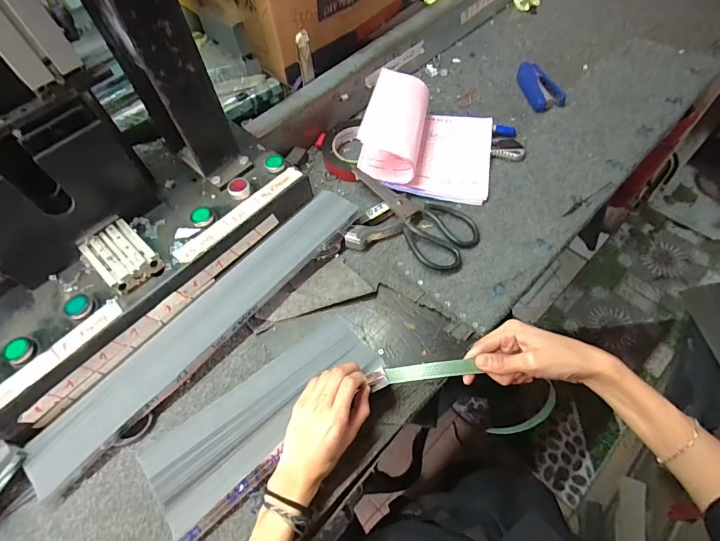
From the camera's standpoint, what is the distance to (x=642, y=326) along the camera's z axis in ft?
4.517

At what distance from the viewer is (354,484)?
42.4 centimetres

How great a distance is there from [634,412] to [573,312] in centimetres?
121.3

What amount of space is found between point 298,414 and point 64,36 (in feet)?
1.390

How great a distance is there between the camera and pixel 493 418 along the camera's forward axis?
1.290 m

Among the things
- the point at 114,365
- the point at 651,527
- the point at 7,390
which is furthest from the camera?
the point at 651,527

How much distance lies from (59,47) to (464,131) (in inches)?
20.54

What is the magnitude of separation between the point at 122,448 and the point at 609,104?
2.815 feet

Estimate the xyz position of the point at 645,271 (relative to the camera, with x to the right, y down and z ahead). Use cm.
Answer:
(106.4, 0.4, 147.3)

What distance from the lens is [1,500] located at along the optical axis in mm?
425

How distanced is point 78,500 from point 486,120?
0.739 meters

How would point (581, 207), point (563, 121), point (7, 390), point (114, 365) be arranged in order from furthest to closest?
point (563, 121) > point (581, 207) > point (114, 365) > point (7, 390)

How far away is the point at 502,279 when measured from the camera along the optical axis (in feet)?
1.723

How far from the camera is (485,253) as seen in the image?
548 millimetres

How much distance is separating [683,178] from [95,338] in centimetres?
194.0

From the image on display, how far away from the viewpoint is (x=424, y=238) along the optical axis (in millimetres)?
563

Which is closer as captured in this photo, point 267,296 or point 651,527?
point 267,296

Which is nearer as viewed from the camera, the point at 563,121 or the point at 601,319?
the point at 563,121

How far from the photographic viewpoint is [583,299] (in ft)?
4.765

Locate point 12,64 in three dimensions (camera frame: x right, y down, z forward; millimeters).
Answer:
(-313, -186, 356)

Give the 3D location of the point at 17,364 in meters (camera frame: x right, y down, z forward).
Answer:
(-0.363, 0.100, 0.419)

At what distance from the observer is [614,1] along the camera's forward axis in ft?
2.568

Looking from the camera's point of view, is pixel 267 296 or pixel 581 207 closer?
pixel 267 296
